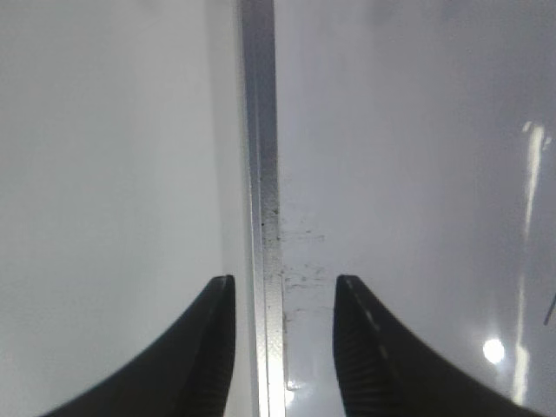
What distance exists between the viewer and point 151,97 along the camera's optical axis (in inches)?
8.89

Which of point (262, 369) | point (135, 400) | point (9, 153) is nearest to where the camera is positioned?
point (135, 400)

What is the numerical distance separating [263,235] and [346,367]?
0.149 metres

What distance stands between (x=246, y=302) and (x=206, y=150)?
0.096 metres

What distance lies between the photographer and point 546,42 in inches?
10.04

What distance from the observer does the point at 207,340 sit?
0.276 feet

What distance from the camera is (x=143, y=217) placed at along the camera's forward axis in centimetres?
23.9

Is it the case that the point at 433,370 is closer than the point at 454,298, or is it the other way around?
the point at 433,370

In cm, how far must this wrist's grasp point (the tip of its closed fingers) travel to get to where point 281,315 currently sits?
14.8

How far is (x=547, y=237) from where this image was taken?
11.28 inches

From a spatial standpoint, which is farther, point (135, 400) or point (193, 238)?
point (193, 238)

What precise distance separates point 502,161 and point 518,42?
0.230ft

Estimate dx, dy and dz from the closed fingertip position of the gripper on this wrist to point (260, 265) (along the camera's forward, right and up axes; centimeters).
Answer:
(13.4, -1.3, -1.1)

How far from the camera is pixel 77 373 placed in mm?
251

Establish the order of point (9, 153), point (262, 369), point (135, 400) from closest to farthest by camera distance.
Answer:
point (135, 400), point (9, 153), point (262, 369)

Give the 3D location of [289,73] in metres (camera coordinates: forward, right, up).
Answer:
(0.231, 0.006, 0.065)

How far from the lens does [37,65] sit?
212 millimetres

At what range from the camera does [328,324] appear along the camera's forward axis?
0.270 meters

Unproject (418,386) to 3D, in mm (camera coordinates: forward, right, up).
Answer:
(69, 22, -30)

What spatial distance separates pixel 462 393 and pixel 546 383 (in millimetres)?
319

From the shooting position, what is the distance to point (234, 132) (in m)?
0.238

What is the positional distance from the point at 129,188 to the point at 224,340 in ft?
0.512

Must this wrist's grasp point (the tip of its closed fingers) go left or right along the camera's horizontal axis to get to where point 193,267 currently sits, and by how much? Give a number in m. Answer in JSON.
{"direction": "left", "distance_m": 0.052}

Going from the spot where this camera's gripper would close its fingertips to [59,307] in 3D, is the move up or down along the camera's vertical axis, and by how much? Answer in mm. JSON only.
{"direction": "down", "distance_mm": 32}

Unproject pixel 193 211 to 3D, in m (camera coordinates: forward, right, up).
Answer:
(0.244, -0.048, -0.010)

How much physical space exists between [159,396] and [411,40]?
0.750ft

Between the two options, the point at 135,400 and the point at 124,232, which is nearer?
the point at 135,400
